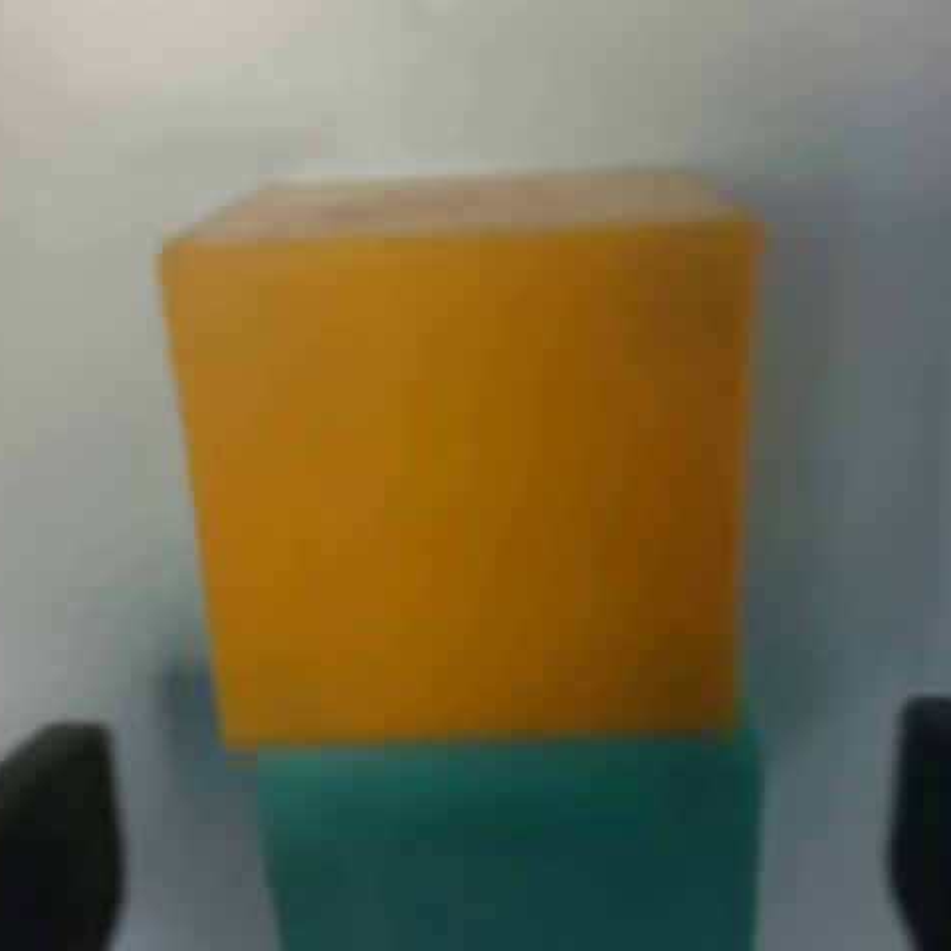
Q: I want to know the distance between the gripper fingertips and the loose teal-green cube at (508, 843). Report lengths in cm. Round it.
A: 2 centimetres.
